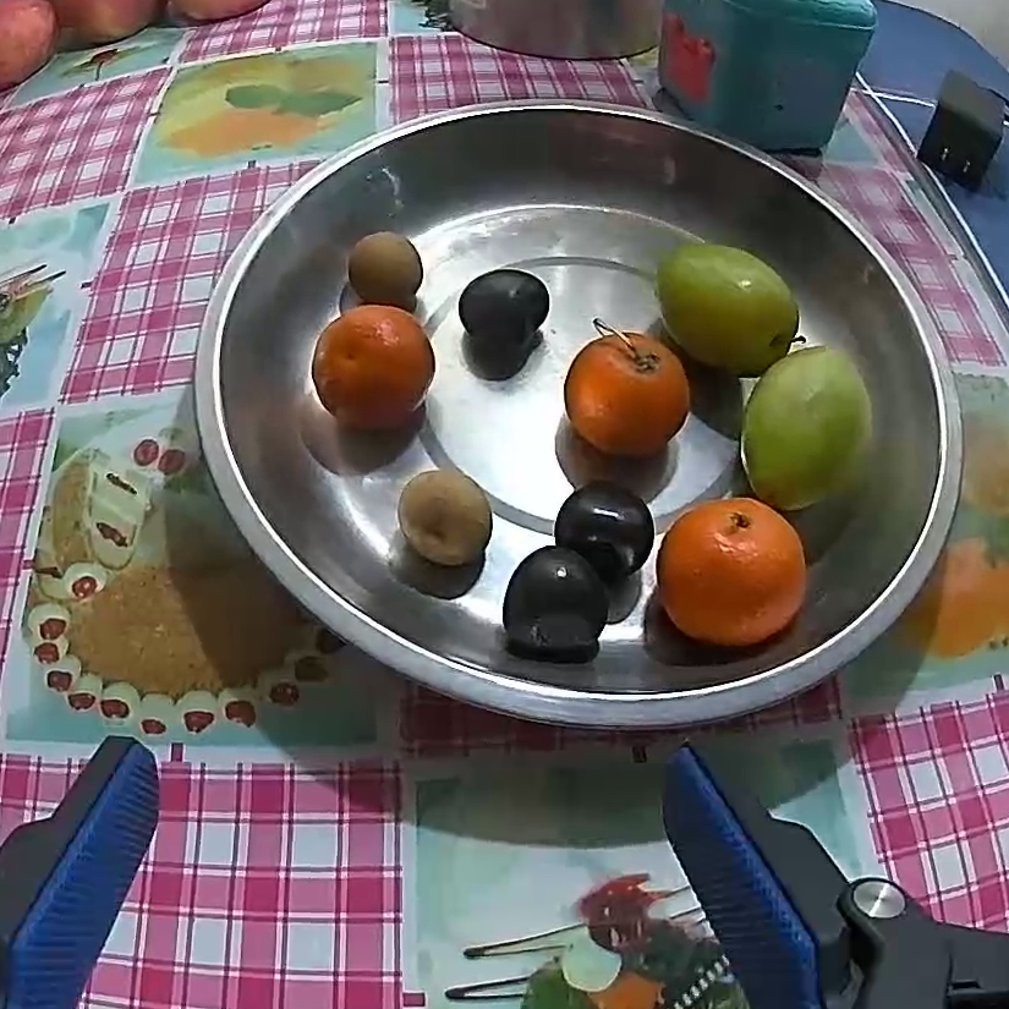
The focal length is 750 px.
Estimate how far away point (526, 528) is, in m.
0.213
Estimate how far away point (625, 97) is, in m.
0.304
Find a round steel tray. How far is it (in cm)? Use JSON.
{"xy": [575, 195], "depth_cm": 26.4}
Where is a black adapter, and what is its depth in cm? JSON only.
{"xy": [961, 140], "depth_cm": 25.2}
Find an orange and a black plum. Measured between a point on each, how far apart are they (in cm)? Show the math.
Orange: at (730, 570), depth ≈ 16.7 cm
Black plum: at (554, 597), depth ≈ 18.2 cm
Gap across the image ≈ 4.1 cm
Depth gap = 18.2 - 16.7 = 1.5 cm
Distance = √(gap across the image² + depth gap²) = √(4.1² + 1.5²) = 4.4 cm
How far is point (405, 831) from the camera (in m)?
0.178
